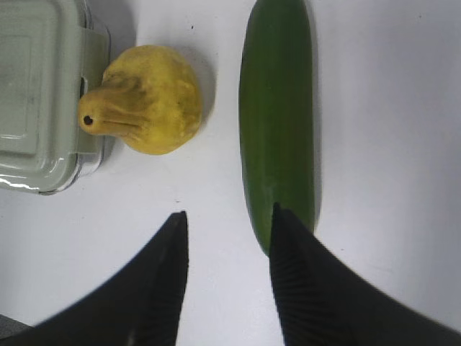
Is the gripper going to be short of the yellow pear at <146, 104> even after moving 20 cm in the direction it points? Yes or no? No.
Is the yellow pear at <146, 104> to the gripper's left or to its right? left
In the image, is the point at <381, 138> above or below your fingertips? Above.
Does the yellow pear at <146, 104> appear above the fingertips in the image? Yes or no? Yes.
